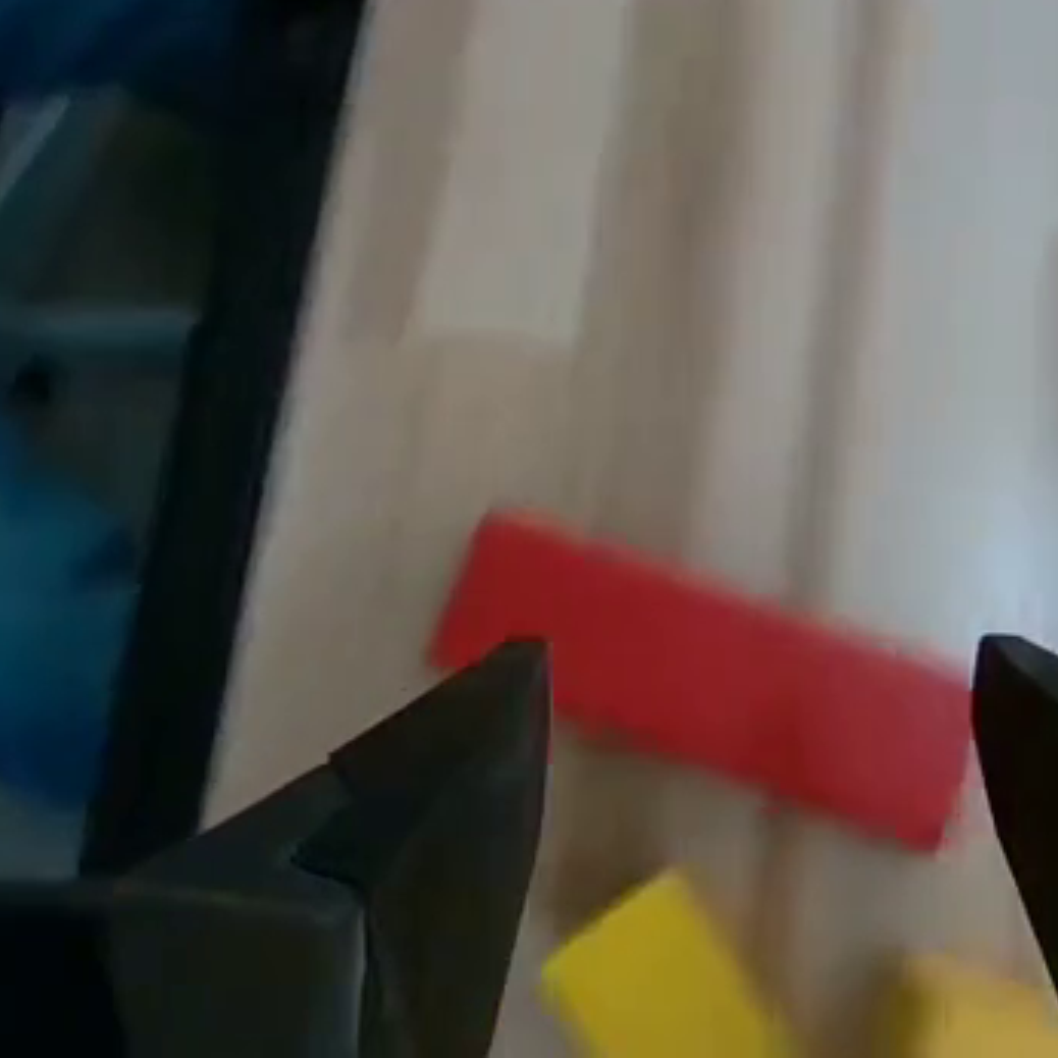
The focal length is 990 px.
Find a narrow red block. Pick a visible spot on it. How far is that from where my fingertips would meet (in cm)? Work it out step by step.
Where the fingertips would meet: at (762, 684), depth ≈ 10.9 cm
Narrow red block: at (750, 692), depth ≈ 15.9 cm
Ahead = object depth − fingertip depth = 15.9 − 10.9 = 5.0 cm
Right of the fingertips ≈ 0.3 cm
Down from the fingertips ≈ 1.0 cm
Straight-line distance = √(ahead² + right² + down²) = √(5.0² + 0.3² + 1.0²) = 5.1 cm
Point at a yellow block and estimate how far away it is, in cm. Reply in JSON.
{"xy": [646, 983], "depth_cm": 15.0}
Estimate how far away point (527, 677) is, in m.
0.093
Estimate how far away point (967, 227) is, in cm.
18.6
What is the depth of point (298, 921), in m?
0.051
